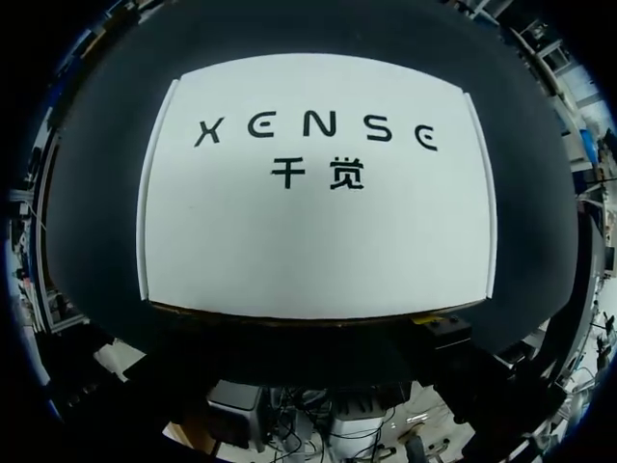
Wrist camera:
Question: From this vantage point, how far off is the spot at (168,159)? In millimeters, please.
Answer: roughly 86 mm

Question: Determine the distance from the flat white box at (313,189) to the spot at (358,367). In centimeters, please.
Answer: roughly 12.5 cm

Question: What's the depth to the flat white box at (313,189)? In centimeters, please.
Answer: roughly 8.9 cm

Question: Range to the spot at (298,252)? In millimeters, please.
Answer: roughly 90 mm

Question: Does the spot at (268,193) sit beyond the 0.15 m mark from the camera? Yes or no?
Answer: no

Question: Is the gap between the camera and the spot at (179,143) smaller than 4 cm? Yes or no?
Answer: no

